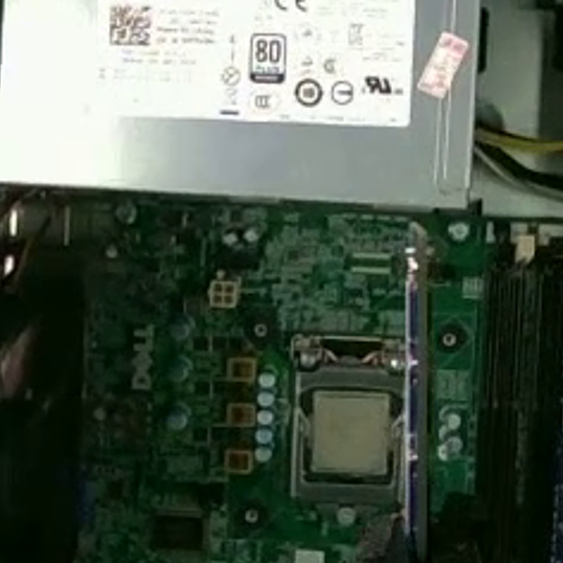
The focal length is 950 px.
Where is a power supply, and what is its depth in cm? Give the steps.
Pixel: (232, 48)
Endpoints: (2, 20), (466, 46)
Span in pixels = √((466 − 2)² + (46 − 20)²) = 465 px
Real span ≈ 11.4 cm
Depth = focal length × real span / span in pixels = 950 × 11.4 / 465 = 23.3 cm
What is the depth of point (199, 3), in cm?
23.1
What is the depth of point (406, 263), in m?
0.376
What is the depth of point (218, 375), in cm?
37.6
